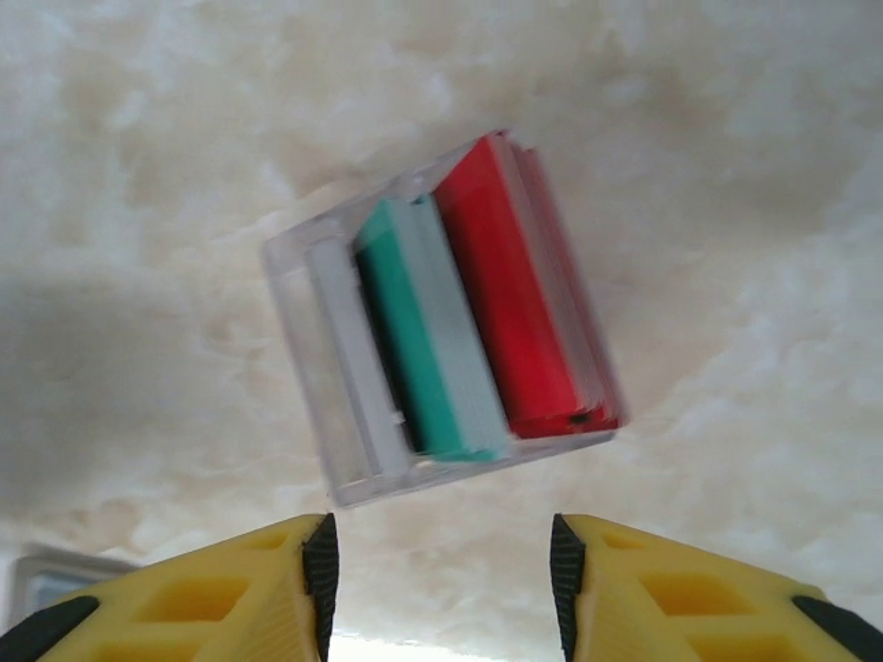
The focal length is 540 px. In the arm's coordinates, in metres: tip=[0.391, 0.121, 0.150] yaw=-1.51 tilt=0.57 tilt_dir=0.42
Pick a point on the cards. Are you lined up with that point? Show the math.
Cards: at (469, 331)
Going straight down, the gripper lands at: (497, 471)
Gap right in the image ≈ -0.008 m
Gap up in the image ≈ 0.044 m
Image right, in the arm's axes = (cos(yaw), sin(yaw)) = (cos(-1.51), sin(-1.51)) = (0.061, -0.998)
Image up, in the arm's axes = (-sin(yaw), cos(yaw)) = (0.998, 0.061)
Move = gap right × image right + gap up × image up = -0.008 × (0.061, -0.998) + 0.044 × (0.998, 0.061) = (0.043, 0.011) m
Target = tip + move = (0.391, 0.121) + (0.043, 0.011) = (0.434, 0.132) m
Distance to move = √(0.043² + 0.011²) = 0.044 m
Lined up (within 0.02 m)? 0.044 ≥ 0.02, so no
